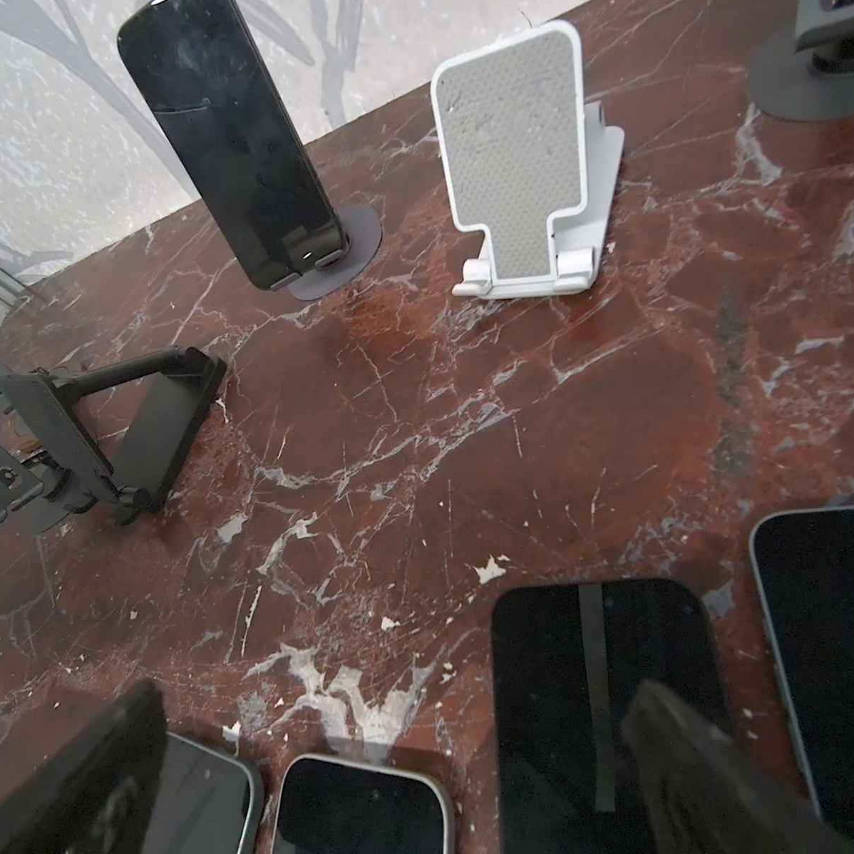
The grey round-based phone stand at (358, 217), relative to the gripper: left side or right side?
left

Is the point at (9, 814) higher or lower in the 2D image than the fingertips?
lower

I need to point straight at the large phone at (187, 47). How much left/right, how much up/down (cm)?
left by 10.4, then up by 14.3

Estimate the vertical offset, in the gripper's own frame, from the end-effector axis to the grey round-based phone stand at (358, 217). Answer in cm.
up by 5.8

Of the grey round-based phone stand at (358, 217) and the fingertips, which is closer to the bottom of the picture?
the fingertips

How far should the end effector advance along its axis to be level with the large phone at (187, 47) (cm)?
25.6

